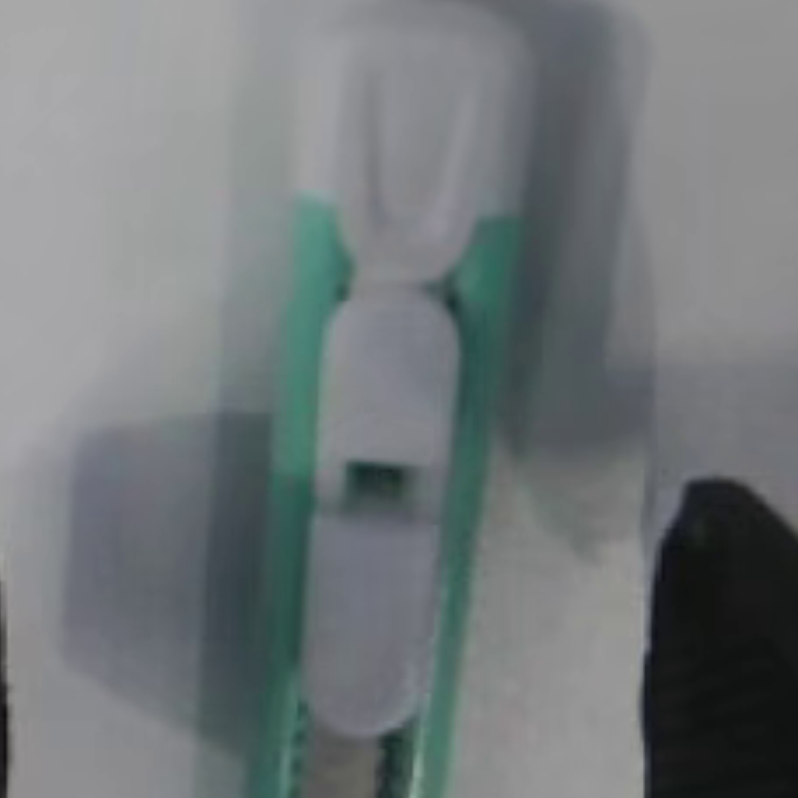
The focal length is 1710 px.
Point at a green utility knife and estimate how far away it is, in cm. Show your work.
Position in the image: (418, 89)
Opposite edges: (266, 535), (471, 553)
Size in pixels = sqrt((471 - 266)^2 + (553 - 535)^2) = 206 px
True size ≈ 1.4 cm
Distance from the camera = focal length * true size / size in pixels = 1710 * 1.4 / 206 = 11.6 cm
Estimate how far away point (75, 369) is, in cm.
12.7
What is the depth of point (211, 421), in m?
0.13
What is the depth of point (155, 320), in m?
0.13
